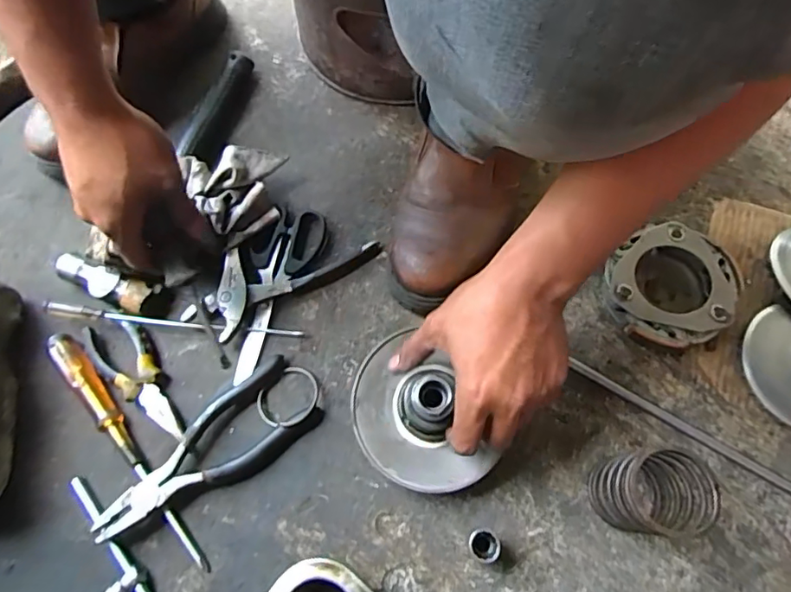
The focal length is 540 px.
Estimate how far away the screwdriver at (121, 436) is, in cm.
46.7
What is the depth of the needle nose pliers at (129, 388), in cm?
49.2
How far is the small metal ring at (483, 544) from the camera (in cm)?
42.2
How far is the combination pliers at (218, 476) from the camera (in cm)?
45.9
